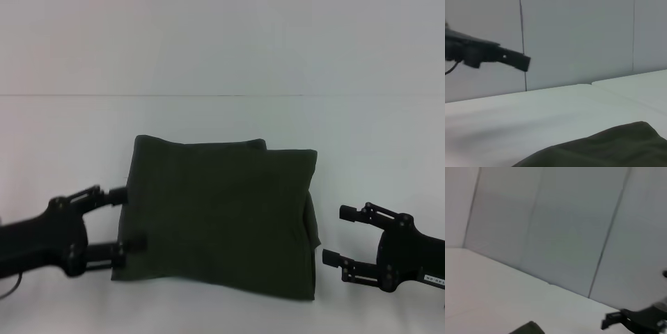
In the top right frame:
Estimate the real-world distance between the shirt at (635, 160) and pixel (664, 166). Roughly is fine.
about 4 cm
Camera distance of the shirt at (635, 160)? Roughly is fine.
about 47 cm
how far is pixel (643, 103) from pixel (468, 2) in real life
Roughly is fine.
about 51 cm
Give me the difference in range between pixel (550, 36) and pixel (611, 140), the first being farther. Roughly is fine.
about 38 cm
